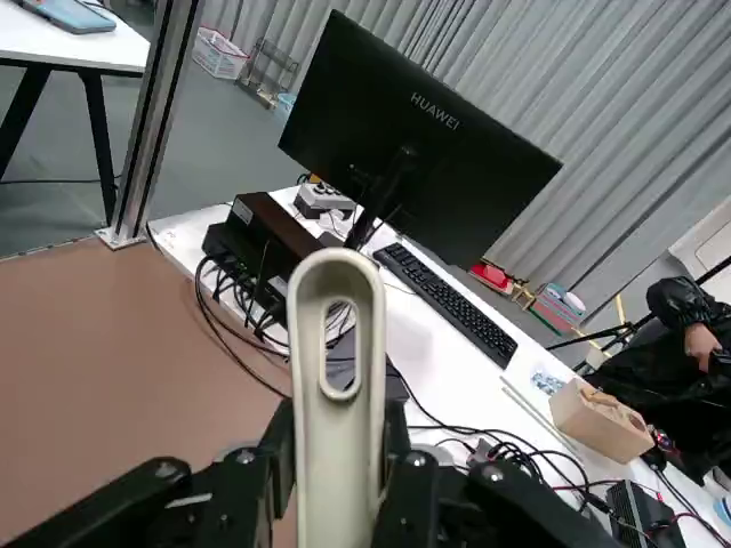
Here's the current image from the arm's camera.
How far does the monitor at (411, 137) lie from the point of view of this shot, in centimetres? That's 89.2 centimetres.
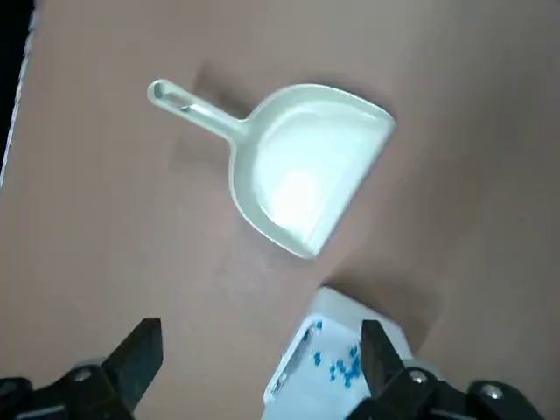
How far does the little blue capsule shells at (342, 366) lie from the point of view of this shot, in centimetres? That's 52.2 centimetres.
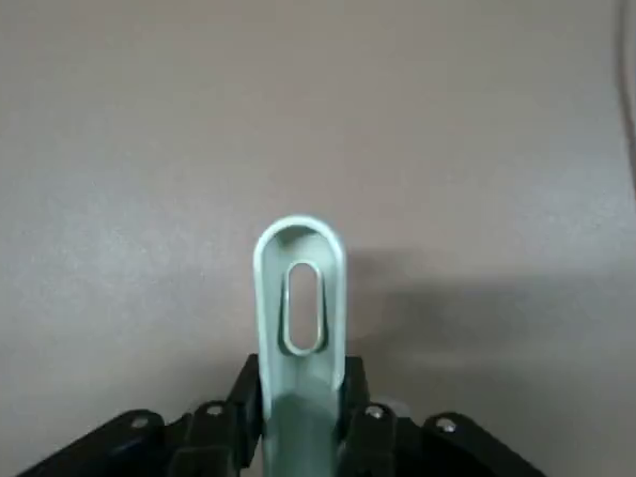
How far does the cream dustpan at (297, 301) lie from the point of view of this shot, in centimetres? That's 22.2 centimetres.
